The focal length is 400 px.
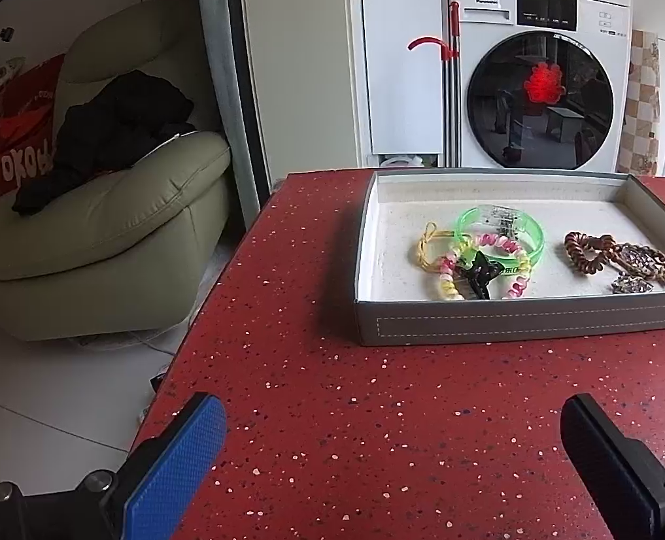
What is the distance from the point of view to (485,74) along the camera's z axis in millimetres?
1052

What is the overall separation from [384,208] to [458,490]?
0.964ft

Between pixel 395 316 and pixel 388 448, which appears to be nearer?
pixel 388 448

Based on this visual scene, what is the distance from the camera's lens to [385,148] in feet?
4.265

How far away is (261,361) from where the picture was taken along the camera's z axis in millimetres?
260

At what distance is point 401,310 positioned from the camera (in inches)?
9.03

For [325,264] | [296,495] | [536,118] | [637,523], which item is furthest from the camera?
[536,118]

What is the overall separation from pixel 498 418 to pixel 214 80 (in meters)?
1.056

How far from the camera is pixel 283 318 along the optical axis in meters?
0.292

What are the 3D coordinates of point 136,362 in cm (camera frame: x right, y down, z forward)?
(-57.9, 26.0, 105.6)

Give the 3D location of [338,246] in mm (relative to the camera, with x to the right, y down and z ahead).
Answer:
(5, -21, 363)

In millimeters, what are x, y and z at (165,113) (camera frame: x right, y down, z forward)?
(-515, -465, 1079)

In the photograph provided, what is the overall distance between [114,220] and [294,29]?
601 millimetres

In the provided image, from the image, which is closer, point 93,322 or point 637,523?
point 637,523

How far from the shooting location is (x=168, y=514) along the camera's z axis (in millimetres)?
71

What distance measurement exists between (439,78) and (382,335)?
44.23 inches

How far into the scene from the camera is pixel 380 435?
0.198 m

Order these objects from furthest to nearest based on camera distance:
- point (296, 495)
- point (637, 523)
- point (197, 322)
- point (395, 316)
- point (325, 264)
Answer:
point (325, 264) → point (197, 322) → point (395, 316) → point (296, 495) → point (637, 523)

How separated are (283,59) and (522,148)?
2.603 feet

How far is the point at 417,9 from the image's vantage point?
1004 mm

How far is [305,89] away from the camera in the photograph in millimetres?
927

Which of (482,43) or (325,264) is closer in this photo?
(325,264)

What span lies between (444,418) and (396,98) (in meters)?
1.182
